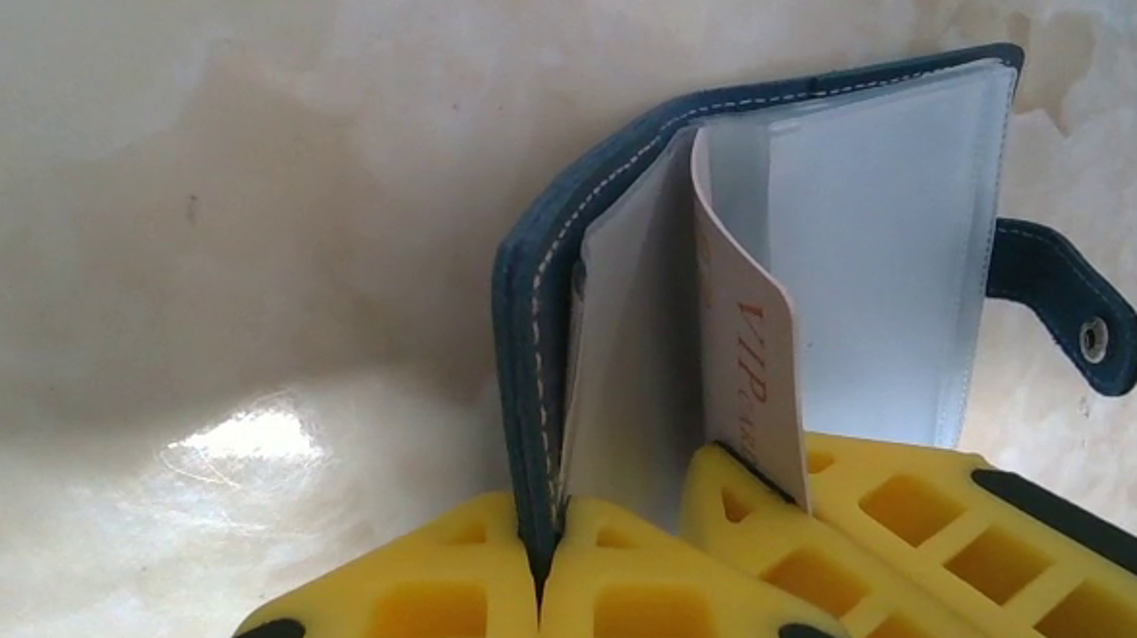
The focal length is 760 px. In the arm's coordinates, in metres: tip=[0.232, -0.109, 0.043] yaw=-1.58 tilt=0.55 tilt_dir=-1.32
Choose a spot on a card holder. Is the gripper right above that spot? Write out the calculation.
Card holder: at (1039, 271)
Where the gripper would land: (427, 415)
Offset right in the picture ≈ 0.136 m
Offset up in the picture ≈ 0.008 m
Picture right, in the arm's axes = (cos(yaw), sin(yaw)) = (cos(-1.58), sin(-1.58)) = (-0.009, -1.000)
Picture up, in the arm's axes = (-sin(yaw), cos(yaw)) = (1.000, -0.009)
Move = offset right × picture right + offset up × picture up = 0.136 × (-0.009, -1.000) + 0.008 × (1.000, -0.009) = (0.007, -0.136) m
Target = tip + move = (0.232, -0.109) + (0.007, -0.136) = (0.239, -0.245) m
Distance to move = √(0.007² + (-0.136)²) = 0.136 m
Lined up (within 0.02 m)? 0.136 ≥ 0.02, so no
